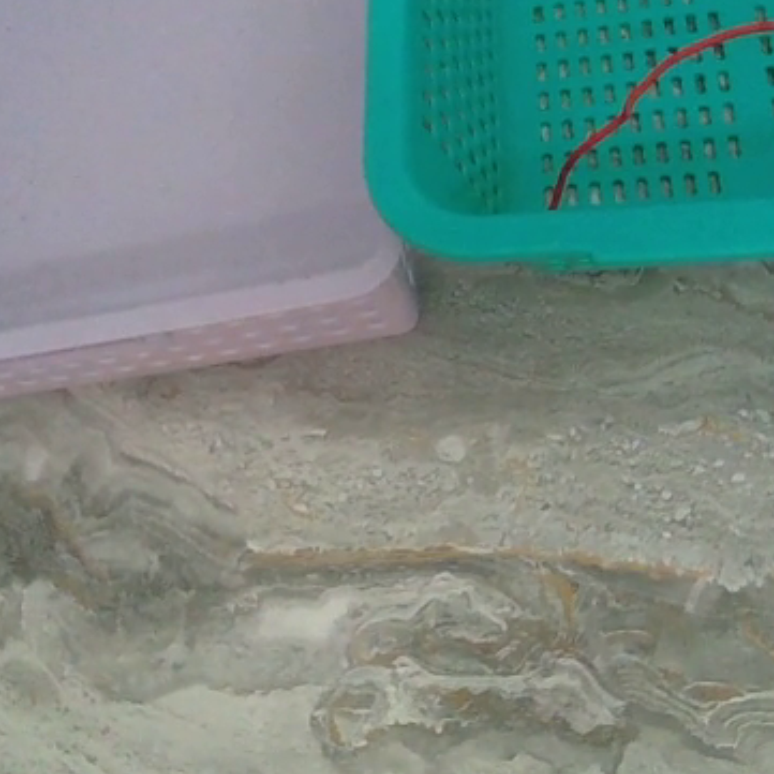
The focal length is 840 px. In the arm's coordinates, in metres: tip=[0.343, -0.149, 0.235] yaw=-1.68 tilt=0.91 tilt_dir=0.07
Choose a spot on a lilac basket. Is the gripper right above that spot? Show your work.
Lilac basket: pixel (99, 86)
Spot straight below the gripper: (522, 648)
Gap right in the image ≈ -0.190 m
Gap up in the image ≈ 0.261 m
Image right, in the arm's axes = (cos(yaw), sin(yaw)) = (cos(-1.68), sin(-1.68)) = (-0.109, -0.994)
Image up, in the arm's axes = (-sin(yaw), cos(yaw)) = (0.994, -0.109)
Move = gap right × image right + gap up × image up = -0.190 × (-0.109, -0.994) + 0.261 × (0.994, -0.109) = (0.280, 0.160) m
New position = tip + move = (0.343, -0.149) + (0.280, 0.160) = (0.623, 0.011) m
Length of the move = √(0.280² + 0.160²) = 0.322 m
Lined up (within 0.02 m)? 0.322 ≥ 0.02, so no
